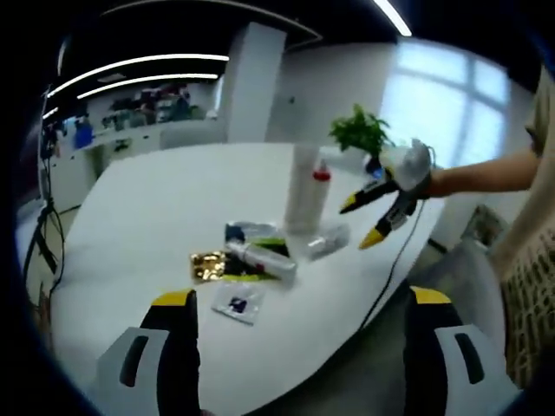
Operator: So how far away from us is the surface at 212,138 in this picture (centimetres)? No need to be exact.
Robot: The z-distance from the camera to the surface at 212,138 is 112 cm.
Operator: So how far away from us is the surface at 242,287 in this picture (centimetres)? No need to be exact.
Robot: The z-distance from the camera to the surface at 242,287 is 25 cm.
Operator: So how far away from us is the surface at 166,142 in this picture (centimetres)? No need to be exact.
Robot: The z-distance from the camera to the surface at 166,142 is 95 cm.
Operator: So how far away from us is the surface at 313,271 in this picture (centimetres)? No need to be exact.
Robot: The z-distance from the camera to the surface at 313,271 is 31 cm.
Operator: So how far away from us is the surface at 420,176 in this picture (centimetres)? No need to be exact.
Robot: The z-distance from the camera to the surface at 420,176 is 23 cm.
Operator: So how far away from us is the surface at 174,218 in this picture (centimetres)? No need to be exact.
Robot: The z-distance from the camera to the surface at 174,218 is 36 cm.
Operator: At what distance from the camera does the surface at 192,276 appear (centimetres)? No need to be exact.
Robot: Seen from the camera, the surface at 192,276 lies at a depth of 25 cm.
Operator: How far would I have to move to get from the surface at 313,271 to the surface at 174,218 in a straight line (centimetres)? No need to be exact.
Robot: The distance from the surface at 313,271 to the surface at 174,218 is 32 cm.
